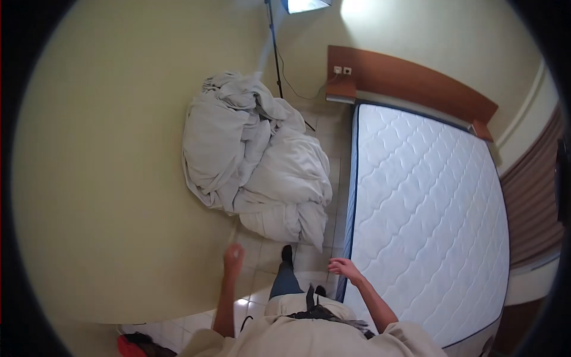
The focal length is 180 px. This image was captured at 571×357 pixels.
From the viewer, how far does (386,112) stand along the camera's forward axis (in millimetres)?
1493

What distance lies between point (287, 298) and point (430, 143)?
182.6cm

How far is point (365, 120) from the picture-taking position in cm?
140.9

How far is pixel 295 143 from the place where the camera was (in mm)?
910

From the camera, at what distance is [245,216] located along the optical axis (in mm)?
1023

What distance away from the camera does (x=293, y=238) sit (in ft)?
3.408

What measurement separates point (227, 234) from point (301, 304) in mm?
1150

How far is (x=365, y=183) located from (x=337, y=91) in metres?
1.137

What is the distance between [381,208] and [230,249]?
93.2cm

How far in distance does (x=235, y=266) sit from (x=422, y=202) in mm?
1258

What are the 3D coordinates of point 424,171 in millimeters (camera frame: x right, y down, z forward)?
(1094, -74, 1209)

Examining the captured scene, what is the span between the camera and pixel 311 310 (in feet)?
1.449

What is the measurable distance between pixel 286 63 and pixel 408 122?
4.301ft

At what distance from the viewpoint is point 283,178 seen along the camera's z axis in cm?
89.0

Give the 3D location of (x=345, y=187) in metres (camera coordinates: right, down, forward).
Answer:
(0.544, 0.069, 1.787)

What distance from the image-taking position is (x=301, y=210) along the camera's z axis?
1.005m

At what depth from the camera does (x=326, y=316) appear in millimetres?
415

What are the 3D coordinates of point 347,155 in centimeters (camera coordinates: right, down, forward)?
(64.1, -27.8, 201.6)
